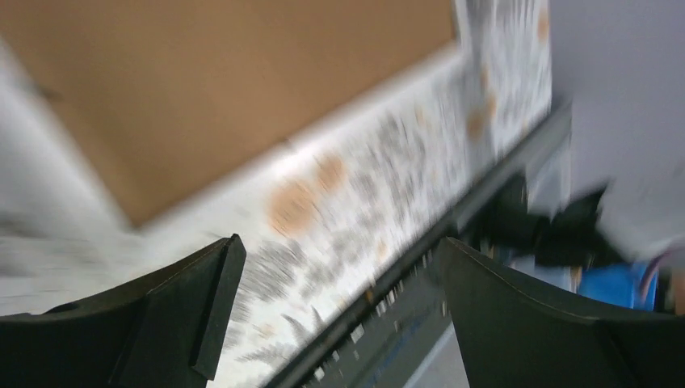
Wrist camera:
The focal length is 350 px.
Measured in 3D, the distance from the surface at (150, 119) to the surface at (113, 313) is 140 mm.
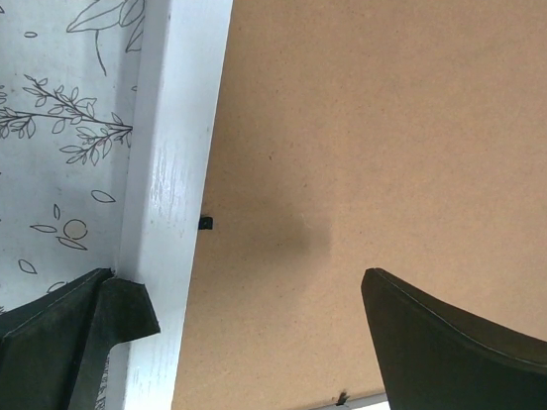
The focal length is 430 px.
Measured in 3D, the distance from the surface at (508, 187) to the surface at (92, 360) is 207 mm.
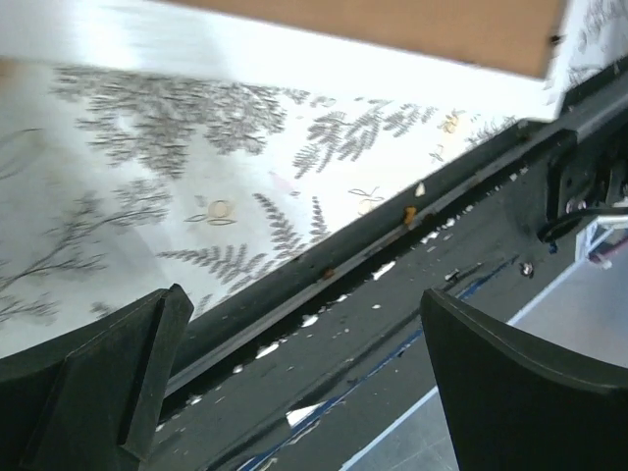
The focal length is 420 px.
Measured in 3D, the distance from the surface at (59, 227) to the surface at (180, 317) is 50 mm.
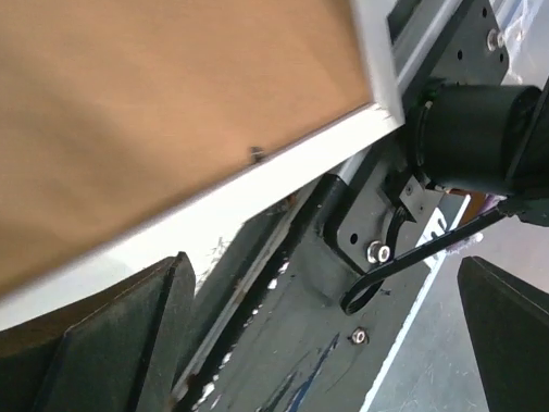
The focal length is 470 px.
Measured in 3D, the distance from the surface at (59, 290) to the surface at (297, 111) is 127 mm.
